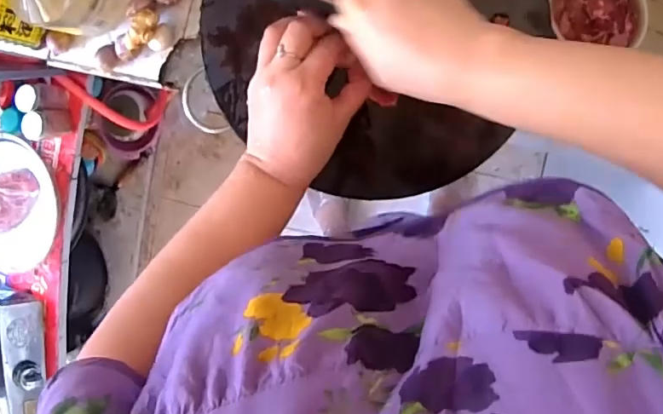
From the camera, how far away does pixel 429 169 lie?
1.502ft

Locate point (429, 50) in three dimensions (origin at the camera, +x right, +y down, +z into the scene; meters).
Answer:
(0.063, -0.101, 0.325)

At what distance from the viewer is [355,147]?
0.455 metres

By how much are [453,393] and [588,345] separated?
0.057 metres

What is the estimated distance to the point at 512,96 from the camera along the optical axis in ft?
0.991

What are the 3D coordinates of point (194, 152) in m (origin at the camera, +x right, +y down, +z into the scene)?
(-0.360, -0.135, 1.342)

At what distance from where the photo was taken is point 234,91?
0.445 meters

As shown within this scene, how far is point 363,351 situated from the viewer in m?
0.226

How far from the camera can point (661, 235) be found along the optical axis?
0.843m

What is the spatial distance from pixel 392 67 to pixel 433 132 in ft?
0.400

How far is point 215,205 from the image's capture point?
0.390 m

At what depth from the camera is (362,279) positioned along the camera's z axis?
0.880 feet

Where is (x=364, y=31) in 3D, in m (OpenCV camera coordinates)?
(0.021, -0.119, 0.345)

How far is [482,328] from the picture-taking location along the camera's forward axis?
210 mm
